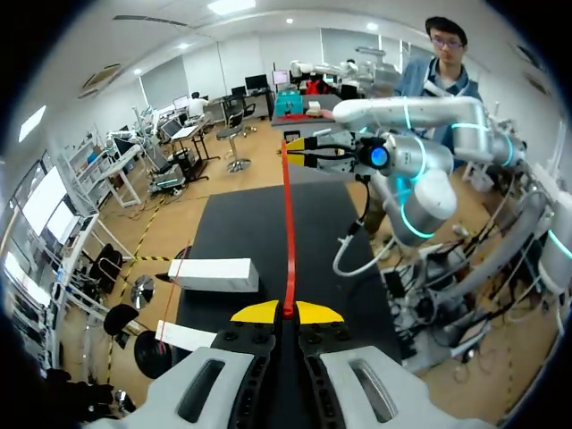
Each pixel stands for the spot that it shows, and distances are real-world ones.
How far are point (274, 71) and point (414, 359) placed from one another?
5.283 metres

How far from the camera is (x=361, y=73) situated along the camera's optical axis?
157.8 centimetres

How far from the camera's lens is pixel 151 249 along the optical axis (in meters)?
1.705

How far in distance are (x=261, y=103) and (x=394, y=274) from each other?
15.360 feet

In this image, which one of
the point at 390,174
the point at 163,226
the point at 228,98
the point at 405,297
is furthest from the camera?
the point at 228,98

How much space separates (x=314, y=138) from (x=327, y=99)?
2.576 meters

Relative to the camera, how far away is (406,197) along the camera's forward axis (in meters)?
0.369

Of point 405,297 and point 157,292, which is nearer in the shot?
point 405,297

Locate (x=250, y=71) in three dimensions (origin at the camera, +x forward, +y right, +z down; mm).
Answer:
(3676, -1023, -3860)

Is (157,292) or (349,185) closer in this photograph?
(157,292)

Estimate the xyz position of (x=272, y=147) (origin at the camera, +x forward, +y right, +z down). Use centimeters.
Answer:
(295.2, -30.1, -121.5)

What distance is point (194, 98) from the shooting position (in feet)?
11.347

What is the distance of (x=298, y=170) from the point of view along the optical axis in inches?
76.67

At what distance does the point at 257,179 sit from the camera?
2.345 meters

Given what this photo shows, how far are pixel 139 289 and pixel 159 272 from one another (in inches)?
11.48

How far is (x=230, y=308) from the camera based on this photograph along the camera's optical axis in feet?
1.721

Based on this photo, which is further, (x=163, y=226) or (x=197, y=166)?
(x=197, y=166)

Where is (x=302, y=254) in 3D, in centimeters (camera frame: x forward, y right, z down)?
(64.1, 4.2, 11.2)

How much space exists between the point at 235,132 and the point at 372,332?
237.9 cm

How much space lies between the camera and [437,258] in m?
0.965

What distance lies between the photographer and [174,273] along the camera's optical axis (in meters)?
0.494

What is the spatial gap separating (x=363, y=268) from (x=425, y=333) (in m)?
0.938

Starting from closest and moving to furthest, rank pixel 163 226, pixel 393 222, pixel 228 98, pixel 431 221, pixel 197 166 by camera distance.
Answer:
pixel 431 221 → pixel 393 222 → pixel 163 226 → pixel 197 166 → pixel 228 98
